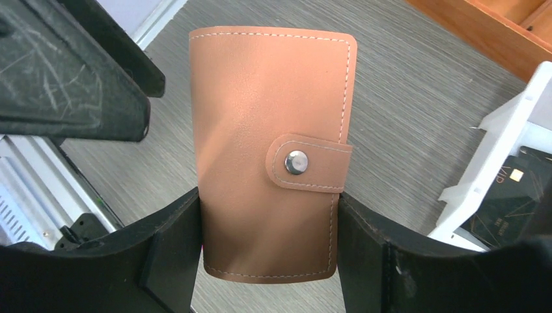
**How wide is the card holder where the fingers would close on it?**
6.5 cm.

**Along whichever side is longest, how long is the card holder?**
10.1 cm.

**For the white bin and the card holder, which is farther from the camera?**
The white bin.

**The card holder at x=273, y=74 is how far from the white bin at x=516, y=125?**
23.4 cm.

